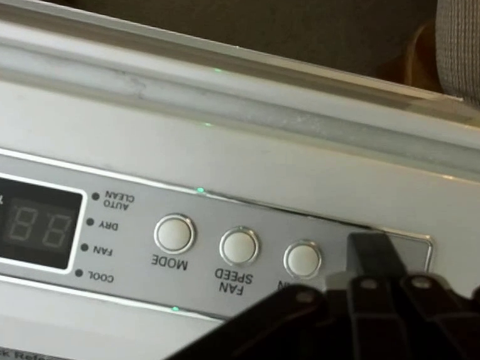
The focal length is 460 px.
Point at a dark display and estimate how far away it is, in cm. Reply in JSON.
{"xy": [21, 220], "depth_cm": 17.9}
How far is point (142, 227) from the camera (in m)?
0.18
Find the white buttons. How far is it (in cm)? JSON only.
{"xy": [238, 246], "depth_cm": 18.5}
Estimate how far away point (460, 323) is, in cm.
10.1
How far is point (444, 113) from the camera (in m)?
0.21
